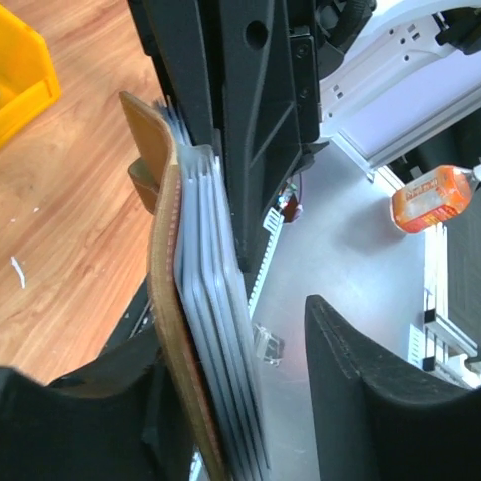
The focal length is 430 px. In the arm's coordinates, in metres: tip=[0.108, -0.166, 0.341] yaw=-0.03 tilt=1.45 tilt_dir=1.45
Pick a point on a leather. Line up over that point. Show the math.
Leather: at (164, 239)
Where the gripper would land: (32, 419)
Gap right in the image ≈ -0.054 m (as if seen from straight overhead; perspective puts the point's pixel right of the landing spot)
Gap up in the image ≈ -0.020 m (as if seen from straight overhead; perspective puts the point's pixel above the landing spot)
Image right, in the arm's axes = (cos(yaw), sin(yaw)) = (cos(-0.03), sin(-0.03)) = (1.000, -0.030)
Image up, in the arm's axes = (-sin(yaw), cos(yaw)) = (0.030, 1.000)
Move = gap right × image right + gap up × image up = -0.054 × (1.000, -0.030) + (-0.020) × (0.030, 1.000) = (-0.055, -0.018) m
Goal = tip + move = (0.108, -0.166) + (-0.055, -0.018) = (0.053, -0.184) m
Length of the move = √((-0.055)² + (-0.018)²) = 0.058 m
Lined up before the move (within 0.02 m)? 0.058 ≥ 0.02, so no
